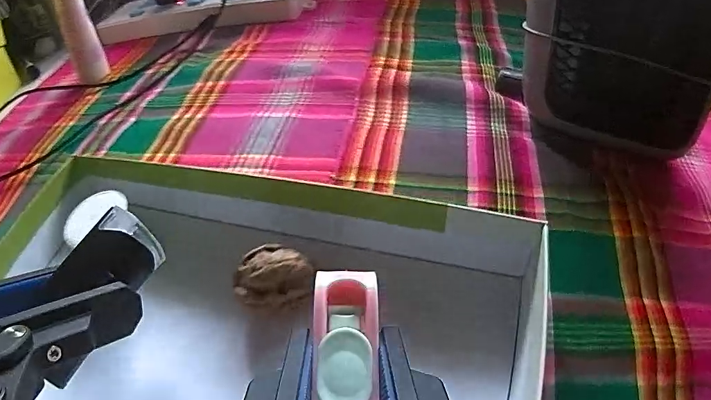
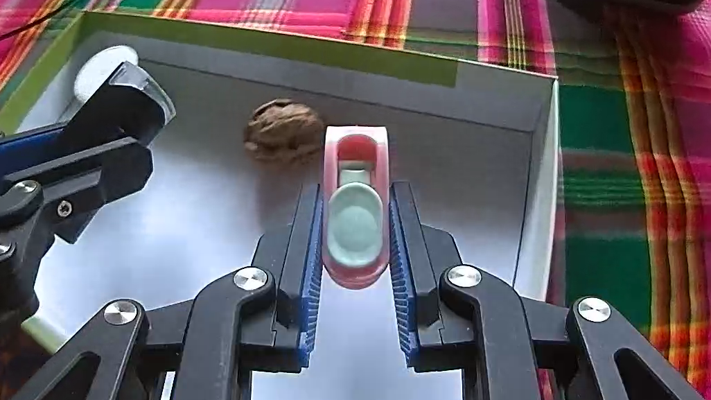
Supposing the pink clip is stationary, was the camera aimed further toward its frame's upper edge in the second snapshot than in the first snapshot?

no

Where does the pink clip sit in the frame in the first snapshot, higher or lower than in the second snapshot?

lower

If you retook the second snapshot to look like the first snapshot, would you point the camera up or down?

up

